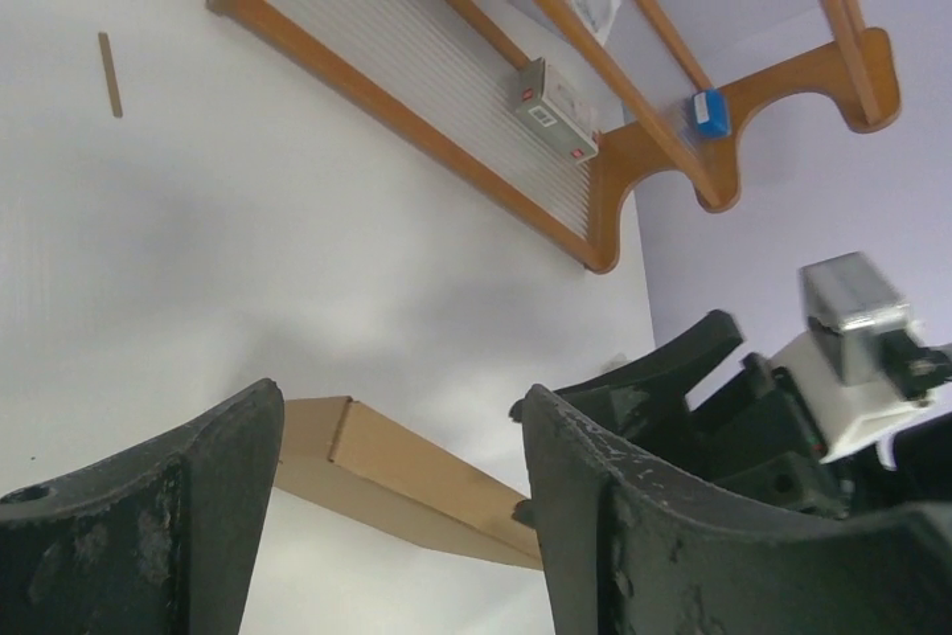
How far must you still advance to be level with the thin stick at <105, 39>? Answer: 25.2 cm
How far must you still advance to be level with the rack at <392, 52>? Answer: 40.7 cm
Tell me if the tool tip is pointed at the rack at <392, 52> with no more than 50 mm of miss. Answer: No
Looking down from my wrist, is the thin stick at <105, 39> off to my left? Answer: Yes
